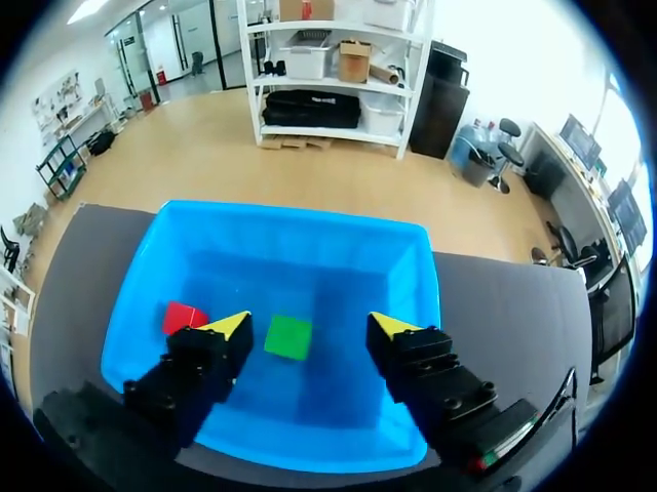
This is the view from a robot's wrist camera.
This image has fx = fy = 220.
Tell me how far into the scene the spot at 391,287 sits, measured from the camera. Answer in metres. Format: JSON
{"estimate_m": 0.189}
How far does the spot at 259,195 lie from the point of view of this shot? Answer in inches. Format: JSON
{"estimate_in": 49.6}
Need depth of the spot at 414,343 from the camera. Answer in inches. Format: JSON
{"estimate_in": 2.8}
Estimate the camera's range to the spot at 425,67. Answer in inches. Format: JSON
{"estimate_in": 34.4}
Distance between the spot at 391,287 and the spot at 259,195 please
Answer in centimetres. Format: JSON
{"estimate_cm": 119.0}
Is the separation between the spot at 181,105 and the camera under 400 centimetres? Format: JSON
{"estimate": true}
